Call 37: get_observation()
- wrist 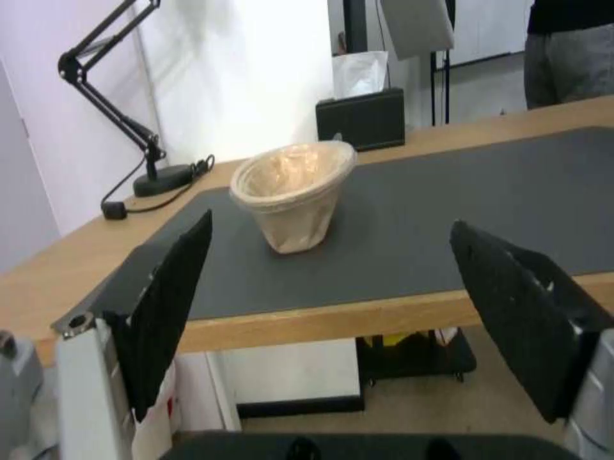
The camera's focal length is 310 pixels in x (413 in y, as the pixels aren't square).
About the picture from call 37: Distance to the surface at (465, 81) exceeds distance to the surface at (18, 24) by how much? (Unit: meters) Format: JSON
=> {"answer_m": 1.870}
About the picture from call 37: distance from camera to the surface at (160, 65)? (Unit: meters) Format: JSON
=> {"answer_m": 0.876}
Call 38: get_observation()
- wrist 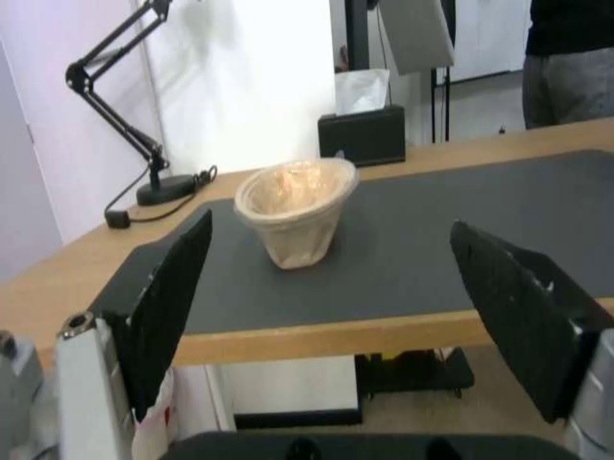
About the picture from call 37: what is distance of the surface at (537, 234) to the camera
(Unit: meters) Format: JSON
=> {"answer_m": 0.299}
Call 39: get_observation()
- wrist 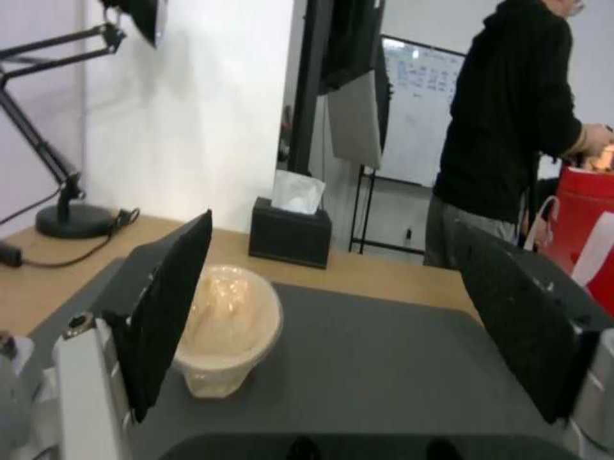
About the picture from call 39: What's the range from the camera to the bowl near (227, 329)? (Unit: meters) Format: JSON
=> {"answer_m": 0.441}
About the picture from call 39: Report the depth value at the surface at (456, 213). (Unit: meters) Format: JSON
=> {"answer_m": 1.236}
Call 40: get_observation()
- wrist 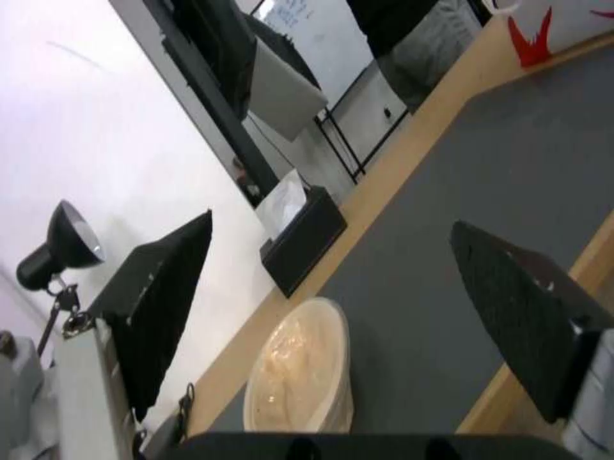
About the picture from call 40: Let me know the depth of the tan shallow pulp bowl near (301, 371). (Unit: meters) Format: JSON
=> {"answer_m": 0.428}
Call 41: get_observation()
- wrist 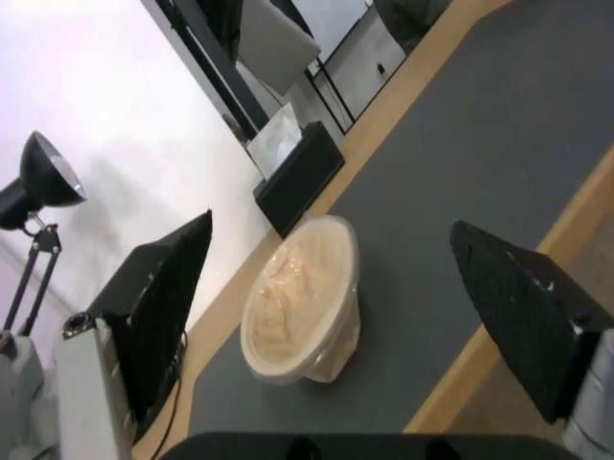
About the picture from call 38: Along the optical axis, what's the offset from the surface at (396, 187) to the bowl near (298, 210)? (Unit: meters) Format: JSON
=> {"answer_m": -0.257}
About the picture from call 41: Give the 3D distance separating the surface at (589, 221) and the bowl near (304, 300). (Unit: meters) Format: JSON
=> {"answer_m": 0.276}
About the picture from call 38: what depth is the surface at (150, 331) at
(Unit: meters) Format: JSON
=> {"answer_m": 0.087}
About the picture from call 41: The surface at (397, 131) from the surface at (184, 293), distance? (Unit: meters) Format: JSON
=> {"answer_m": 0.535}
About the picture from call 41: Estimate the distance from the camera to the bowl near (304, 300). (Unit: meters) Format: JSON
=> {"answer_m": 0.390}
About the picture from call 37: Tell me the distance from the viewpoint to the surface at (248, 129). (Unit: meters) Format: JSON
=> {"answer_m": 0.895}
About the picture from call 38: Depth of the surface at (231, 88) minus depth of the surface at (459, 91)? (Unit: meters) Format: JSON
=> {"answer_m": -1.874}
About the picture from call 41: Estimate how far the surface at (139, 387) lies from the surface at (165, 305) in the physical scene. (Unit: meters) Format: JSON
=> {"answer_m": 0.018}
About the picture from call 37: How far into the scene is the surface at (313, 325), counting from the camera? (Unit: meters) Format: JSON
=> {"answer_m": 0.280}
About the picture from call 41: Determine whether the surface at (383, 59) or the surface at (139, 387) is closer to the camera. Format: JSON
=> {"answer": "surface at (139, 387)"}
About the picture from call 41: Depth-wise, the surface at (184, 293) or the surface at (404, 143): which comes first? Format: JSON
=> {"answer": "surface at (184, 293)"}
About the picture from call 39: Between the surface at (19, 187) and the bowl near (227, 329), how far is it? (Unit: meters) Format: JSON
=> {"answer_m": 0.772}
